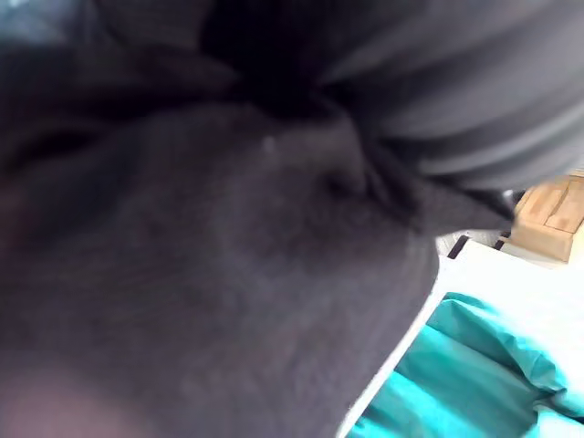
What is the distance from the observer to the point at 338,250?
6.0 cm

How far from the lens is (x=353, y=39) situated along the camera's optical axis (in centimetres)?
5.1

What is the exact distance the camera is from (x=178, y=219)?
0.050 meters

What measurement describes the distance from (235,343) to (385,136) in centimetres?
5.4

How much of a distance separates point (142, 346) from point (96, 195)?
27mm

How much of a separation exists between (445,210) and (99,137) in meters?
0.073

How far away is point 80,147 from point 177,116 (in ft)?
0.057

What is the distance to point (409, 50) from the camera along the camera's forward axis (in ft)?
0.161

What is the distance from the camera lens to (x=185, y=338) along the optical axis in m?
0.048

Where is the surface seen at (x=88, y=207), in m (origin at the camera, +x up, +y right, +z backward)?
(0.004, -0.036, -0.047)

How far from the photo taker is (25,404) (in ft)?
0.127

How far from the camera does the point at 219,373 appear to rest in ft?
0.164

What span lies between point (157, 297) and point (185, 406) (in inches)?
0.76

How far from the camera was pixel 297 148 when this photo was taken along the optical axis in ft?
0.187

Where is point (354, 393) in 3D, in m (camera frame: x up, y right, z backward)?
(-0.040, 0.013, -0.066)

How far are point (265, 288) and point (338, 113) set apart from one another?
0.041m

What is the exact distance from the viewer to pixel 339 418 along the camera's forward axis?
0.065 m

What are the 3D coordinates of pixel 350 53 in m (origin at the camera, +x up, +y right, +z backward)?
(0.034, 0.010, -0.053)
